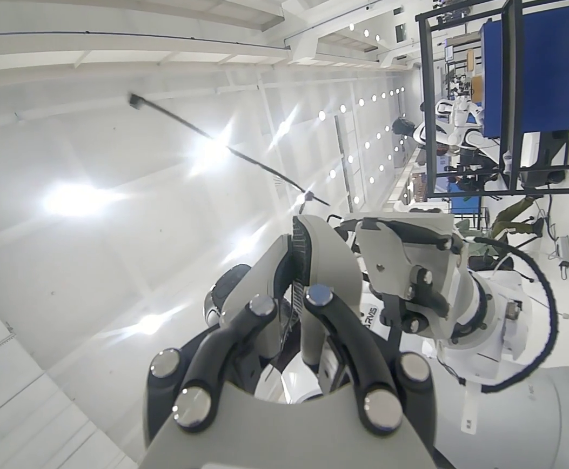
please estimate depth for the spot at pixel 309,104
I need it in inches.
270.1 in
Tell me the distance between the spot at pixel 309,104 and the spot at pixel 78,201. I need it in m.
5.782 m
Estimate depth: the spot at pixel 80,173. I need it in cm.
389.2 cm
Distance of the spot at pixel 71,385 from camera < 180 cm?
no
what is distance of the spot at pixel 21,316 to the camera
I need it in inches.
138.1 in
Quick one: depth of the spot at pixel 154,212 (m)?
4.730 m
